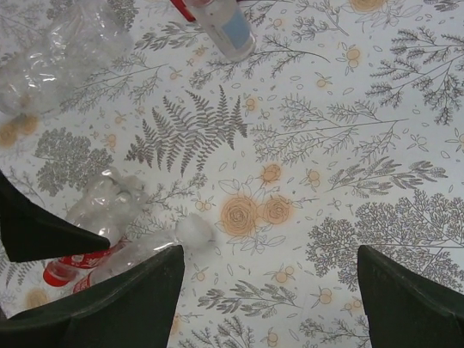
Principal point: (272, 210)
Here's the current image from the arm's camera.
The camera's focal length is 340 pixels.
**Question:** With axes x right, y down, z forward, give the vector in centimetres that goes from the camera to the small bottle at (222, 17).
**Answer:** [-4.6, -17.6, 30.6]

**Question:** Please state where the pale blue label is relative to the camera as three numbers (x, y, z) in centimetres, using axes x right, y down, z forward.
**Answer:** [-3.5, -17.7, 32.6]

